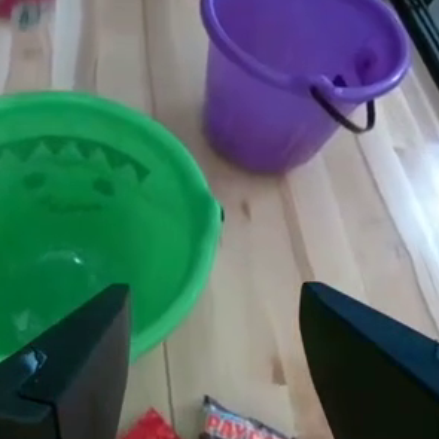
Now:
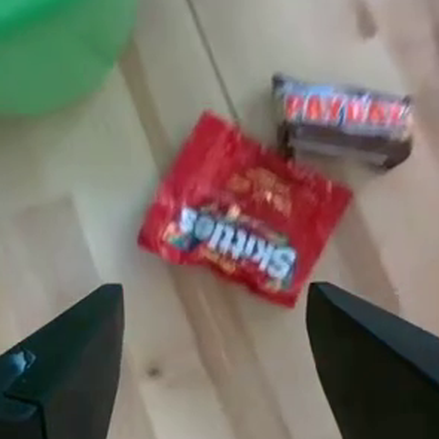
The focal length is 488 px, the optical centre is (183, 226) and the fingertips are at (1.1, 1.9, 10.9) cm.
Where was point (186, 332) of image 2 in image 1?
out of view
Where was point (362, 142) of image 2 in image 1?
out of view
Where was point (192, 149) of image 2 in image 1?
[132, 436]
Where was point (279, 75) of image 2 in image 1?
[207, 397]
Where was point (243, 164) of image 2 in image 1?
out of view
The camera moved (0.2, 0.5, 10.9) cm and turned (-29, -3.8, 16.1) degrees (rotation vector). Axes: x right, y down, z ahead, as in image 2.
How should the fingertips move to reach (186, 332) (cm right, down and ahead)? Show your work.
Same point in image 1: out of view, so can't triangulate
Depth ≈ 22.9 cm
Right of the camera = (x − centre x) × depth ÷ focal length = (186 − 183) × 22.9 ÷ 488 = 0.1 cm
Down from the camera = (y − centre y) × depth ÷ focal length = (332 − 226) × 22.9 ÷ 488 = 5.0 cm
Offset = (right, down, depth) − fingertips = (0.1, 5.0, 22.9) − (1.1, 1.9, 10.9) = (-1.0, 3.1, 12.0) cm
Between the fingers? no
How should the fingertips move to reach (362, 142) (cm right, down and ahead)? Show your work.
Same point in image 1: out of view, so can't triangulate
Depth ≈ 22.0 cm
Right of the camera = (x − centre x) × depth ÷ focal length = (362 − 183) × 22.0 ÷ 488 = 8.1 cm
Down from the camera = (y − centre y) × depth ÷ focal length = (142 − 226) × 22.0 ÷ 488 = -3.8 cm
Offset = (right, down, depth) − fingertips = (8.1, -3.8, 22.0) − (1.1, 1.9, 10.9) = (7.0, -5.7, 11.1) cm
Between the fingers? no
